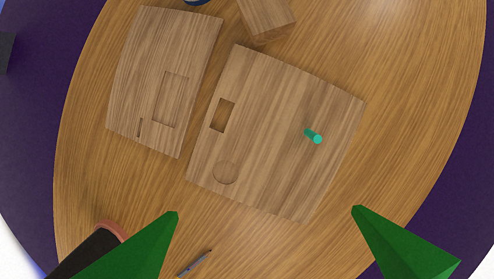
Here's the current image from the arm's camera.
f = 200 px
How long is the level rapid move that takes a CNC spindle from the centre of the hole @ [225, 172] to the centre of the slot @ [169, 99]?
12.1 cm

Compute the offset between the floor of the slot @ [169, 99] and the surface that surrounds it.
0.4 cm

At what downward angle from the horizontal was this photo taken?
78 degrees

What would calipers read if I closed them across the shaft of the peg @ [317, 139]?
1.0 cm

